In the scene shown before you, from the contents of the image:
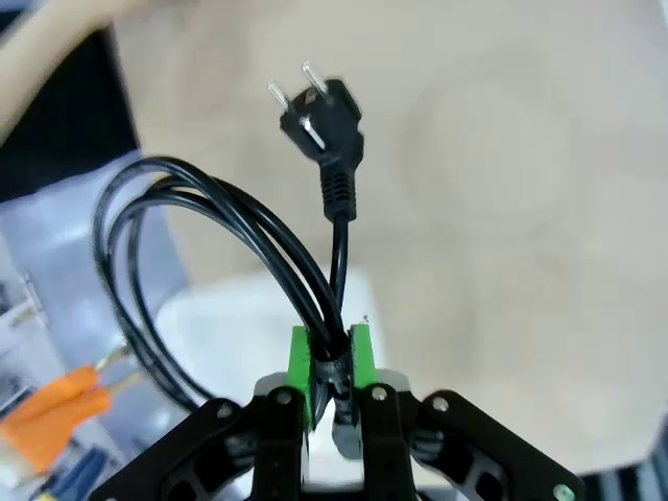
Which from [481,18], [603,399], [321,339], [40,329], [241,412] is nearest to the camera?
[241,412]

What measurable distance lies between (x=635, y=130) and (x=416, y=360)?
331 millimetres

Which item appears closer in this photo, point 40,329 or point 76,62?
point 76,62

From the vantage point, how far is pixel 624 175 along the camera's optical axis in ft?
0.883

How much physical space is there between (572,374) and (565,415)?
0.068 metres

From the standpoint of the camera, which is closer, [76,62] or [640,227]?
[640,227]

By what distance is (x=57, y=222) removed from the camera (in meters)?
1.837

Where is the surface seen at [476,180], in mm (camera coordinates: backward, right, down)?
(-316, 128, -69)

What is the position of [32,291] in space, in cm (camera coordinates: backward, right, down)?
(-224.5, -230.0, 26.1)

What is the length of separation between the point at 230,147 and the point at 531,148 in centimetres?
29.3

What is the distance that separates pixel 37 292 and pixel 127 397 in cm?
105.5

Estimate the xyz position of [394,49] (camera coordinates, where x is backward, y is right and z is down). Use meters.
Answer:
(-0.293, 0.053, -0.181)

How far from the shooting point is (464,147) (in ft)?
1.013

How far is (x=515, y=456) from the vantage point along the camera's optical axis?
77mm

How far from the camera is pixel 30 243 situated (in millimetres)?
2026

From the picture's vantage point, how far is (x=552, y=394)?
1.215 ft

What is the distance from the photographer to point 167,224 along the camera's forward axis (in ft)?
1.442

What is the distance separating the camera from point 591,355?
340mm

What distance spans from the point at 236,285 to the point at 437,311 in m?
0.229

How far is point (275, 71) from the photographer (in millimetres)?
329

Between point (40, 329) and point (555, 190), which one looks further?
point (40, 329)

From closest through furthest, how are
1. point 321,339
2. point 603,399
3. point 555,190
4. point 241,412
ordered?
point 241,412, point 321,339, point 555,190, point 603,399

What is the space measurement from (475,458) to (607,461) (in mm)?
522
